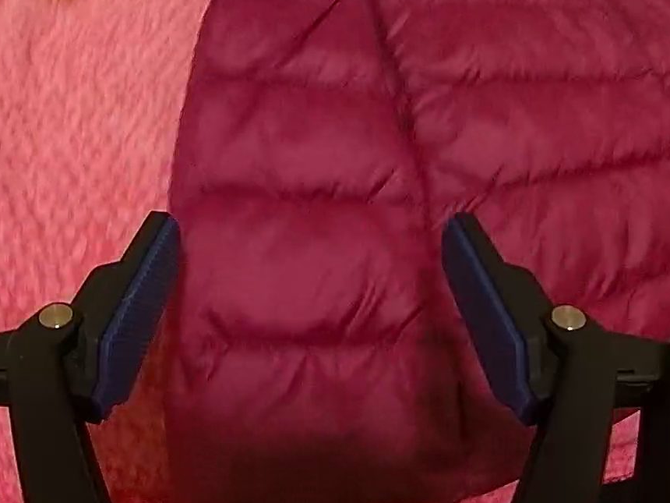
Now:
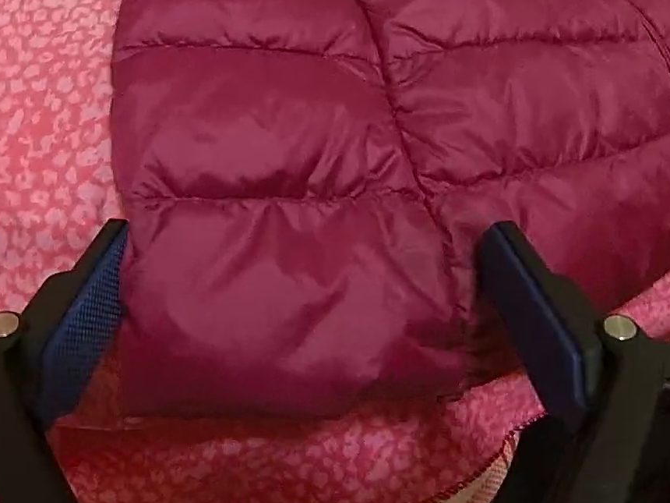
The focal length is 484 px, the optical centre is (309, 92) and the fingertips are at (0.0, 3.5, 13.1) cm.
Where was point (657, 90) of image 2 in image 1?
out of view
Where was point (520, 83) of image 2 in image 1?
[554, 223]
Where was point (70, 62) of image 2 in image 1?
[129, 192]
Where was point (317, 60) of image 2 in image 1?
[362, 207]
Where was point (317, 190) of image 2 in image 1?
[352, 339]
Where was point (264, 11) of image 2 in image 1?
[315, 155]
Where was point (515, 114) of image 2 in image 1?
[544, 259]
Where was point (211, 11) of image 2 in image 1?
[265, 156]
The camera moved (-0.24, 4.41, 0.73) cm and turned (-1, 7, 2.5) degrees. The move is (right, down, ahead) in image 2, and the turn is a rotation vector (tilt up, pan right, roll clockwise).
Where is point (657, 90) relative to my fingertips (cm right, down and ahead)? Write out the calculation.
Same point in image 1: out of view, so can't triangulate
Estimated depth: about 17.4 cm
Right of the camera: about 15.5 cm
Down from the camera: about -0.1 cm
Offset = (right, down, depth) - fingertips = (15.5, -0.1, 17.4) - (0.0, 3.5, 13.1) = (15.5, -3.6, 4.3) cm
Would closing now pinch that exact spot? no
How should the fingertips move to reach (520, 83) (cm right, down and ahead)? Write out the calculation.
Same point in image 1: (554, 223)
Lens distortion: too large to triangulate
Estimated depth: about 15.5 cm
Right of the camera: about 7.2 cm
Down from the camera: about -0.3 cm
Offset = (right, down, depth) - fingertips = (7.2, -0.3, 15.5) - (0.0, 3.5, 13.1) = (7.2, -3.8, 2.4) cm
Would closing now pinch that exact spot? no
